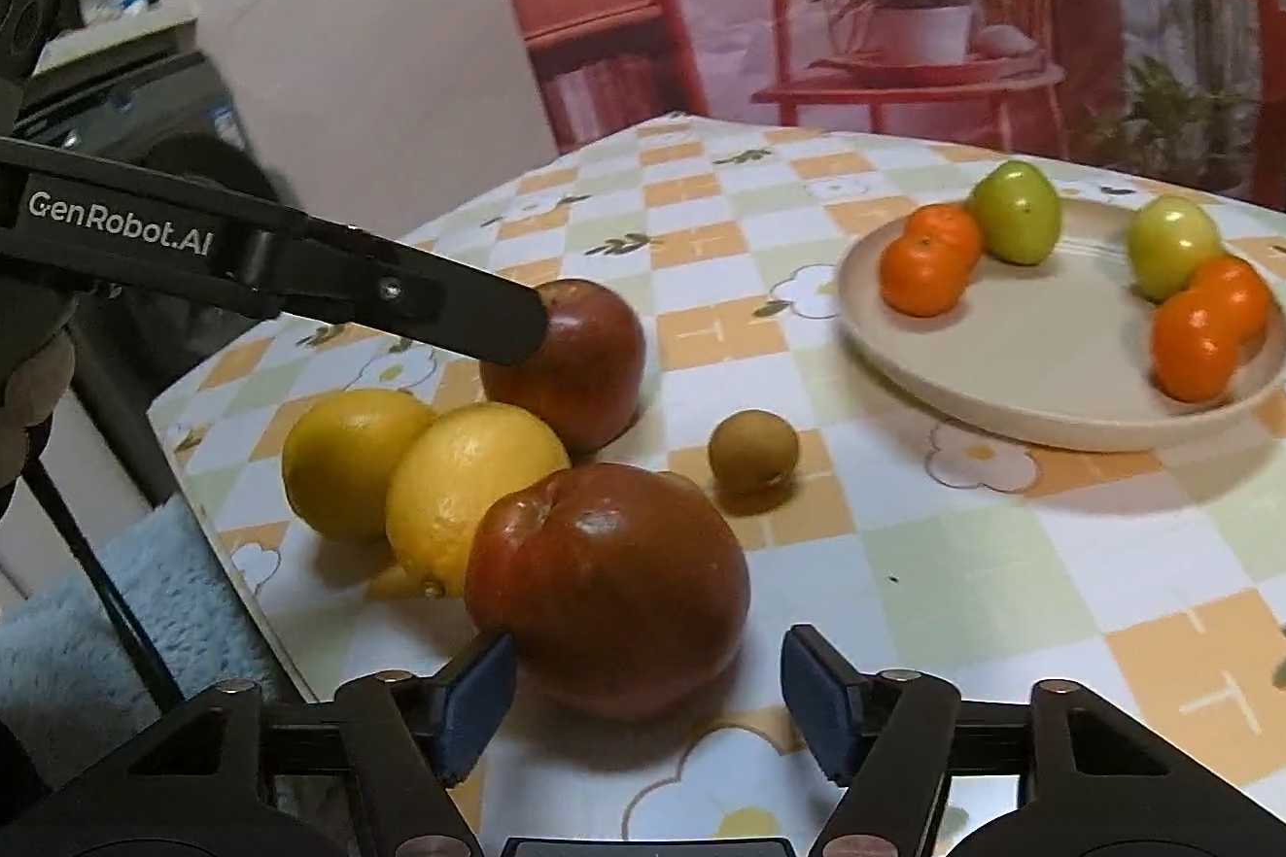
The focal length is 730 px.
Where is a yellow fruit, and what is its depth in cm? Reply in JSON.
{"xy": [484, 452], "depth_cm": 20.0}
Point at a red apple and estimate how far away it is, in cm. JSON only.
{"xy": [613, 574], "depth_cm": 13.3}
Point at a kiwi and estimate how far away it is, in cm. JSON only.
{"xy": [754, 452], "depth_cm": 22.1}
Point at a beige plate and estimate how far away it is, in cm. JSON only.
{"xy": [1040, 356], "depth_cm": 25.0}
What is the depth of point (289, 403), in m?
0.38
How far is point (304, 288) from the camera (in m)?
0.12
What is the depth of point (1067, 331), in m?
0.26
